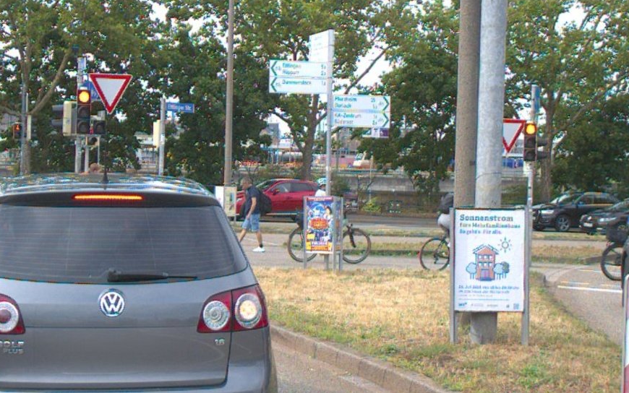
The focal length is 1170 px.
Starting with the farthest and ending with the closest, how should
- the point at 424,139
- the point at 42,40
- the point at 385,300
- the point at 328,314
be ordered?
the point at 424,139, the point at 42,40, the point at 385,300, the point at 328,314

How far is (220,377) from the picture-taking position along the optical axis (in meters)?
5.37

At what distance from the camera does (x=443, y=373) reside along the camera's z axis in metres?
8.80

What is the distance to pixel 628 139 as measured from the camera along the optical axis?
182 ft

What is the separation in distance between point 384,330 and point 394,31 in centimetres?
3651

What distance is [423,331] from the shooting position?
1107 centimetres

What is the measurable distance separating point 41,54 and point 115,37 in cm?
279

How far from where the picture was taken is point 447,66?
167 feet

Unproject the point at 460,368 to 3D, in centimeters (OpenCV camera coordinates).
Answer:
(109, 124, 894)

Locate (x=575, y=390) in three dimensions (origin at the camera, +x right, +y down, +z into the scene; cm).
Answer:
(174, 125, 807)

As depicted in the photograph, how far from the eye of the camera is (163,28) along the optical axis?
45.2m

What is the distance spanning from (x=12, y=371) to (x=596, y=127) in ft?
168

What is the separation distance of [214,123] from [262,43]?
12.0 ft

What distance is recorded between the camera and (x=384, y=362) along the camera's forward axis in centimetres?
939

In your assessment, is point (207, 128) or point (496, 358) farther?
point (207, 128)

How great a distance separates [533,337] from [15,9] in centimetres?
3460

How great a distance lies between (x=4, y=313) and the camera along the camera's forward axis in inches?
208

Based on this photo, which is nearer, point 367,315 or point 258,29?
point 367,315

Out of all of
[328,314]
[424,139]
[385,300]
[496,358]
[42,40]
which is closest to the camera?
[496,358]

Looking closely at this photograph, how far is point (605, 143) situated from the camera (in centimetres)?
5487

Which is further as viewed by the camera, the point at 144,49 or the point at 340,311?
the point at 144,49

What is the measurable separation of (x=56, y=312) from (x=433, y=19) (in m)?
46.4

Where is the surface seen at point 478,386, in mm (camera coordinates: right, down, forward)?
(1137, 1263, 8293)
